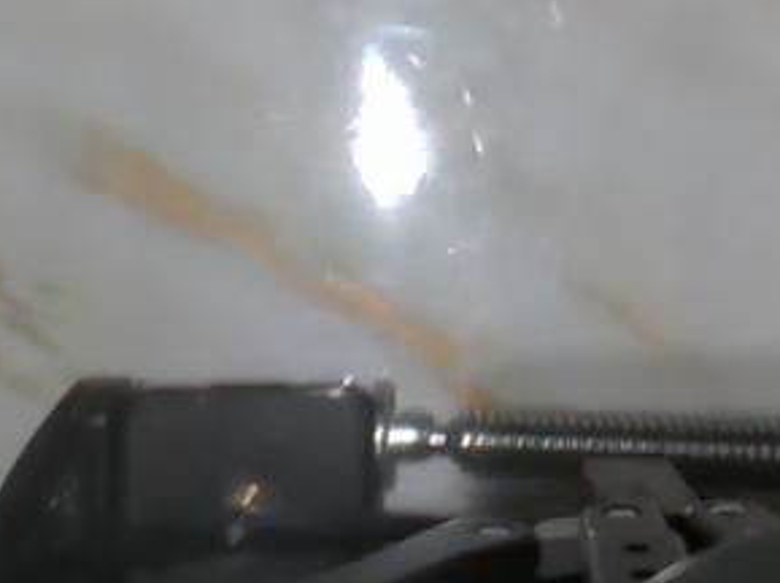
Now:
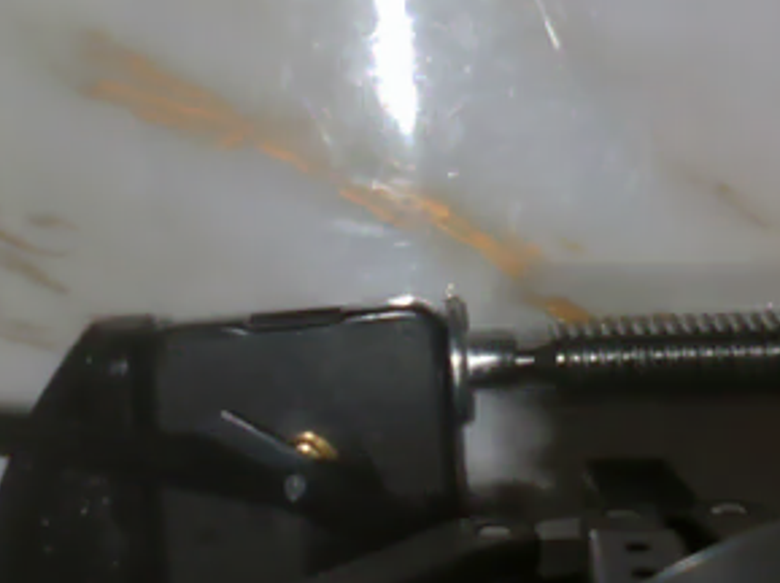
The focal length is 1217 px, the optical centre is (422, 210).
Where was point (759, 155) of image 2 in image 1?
[651, 279]
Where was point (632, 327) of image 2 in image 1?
[528, 419]
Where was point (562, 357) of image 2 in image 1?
[468, 439]
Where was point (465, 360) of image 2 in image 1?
[387, 435]
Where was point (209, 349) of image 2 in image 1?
[174, 410]
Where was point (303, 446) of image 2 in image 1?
[244, 501]
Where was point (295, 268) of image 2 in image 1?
[254, 345]
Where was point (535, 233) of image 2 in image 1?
[459, 330]
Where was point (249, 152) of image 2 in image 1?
[223, 244]
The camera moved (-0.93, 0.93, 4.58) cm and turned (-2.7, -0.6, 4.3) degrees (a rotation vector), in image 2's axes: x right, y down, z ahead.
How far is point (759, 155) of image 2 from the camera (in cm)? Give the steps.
Match in image 1: (651, 279)
Lens distortion: small
With the camera's turn undone = (651, 279) rotated by (2.7, 0.6, -4.3) degrees = (666, 204)
Shift in x = 666 − 759 = -93 px
Pixels from centre = 666 − 422 = 244 px
Depth = (focal length × move right − pixels from centre × move ahead) ÷ shift = (1217 × (-0.93) − 244 × 4.58) ÷ (-93) = (-1131.81 − 1117.52) ÷ (-93) = -2249.33 ÷ (-93) = 24.2 cm
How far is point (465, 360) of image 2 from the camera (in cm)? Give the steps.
Match in image 1: (387, 435)
Lens distortion: small
With the camera's turn undone = (387, 435) rotated by (2.7, 0.6, -4.3) degrees = (415, 378)
Shift in x = 415 − 465 = -50 px
Pixels from centre = 415 − 422 = -7 px
Depth = (focal length × move right − pixels from centre × move ahead) ÷ shift = (1217 × (-0.93) − (-7) × 4.58) ÷ (-50) = (-1131.81 − (-32.06)) ÷ (-50) = -1099.75 ÷ (-50) = 22.0 cm
